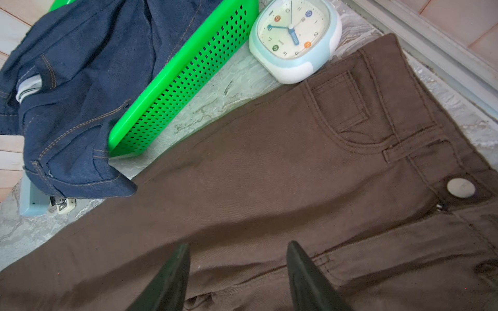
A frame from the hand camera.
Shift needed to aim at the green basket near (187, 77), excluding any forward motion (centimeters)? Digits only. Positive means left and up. [+6.0, +6.8]
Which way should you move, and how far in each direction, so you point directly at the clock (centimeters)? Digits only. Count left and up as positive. [-7.5, +11.6]
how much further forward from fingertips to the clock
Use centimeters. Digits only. 18.7
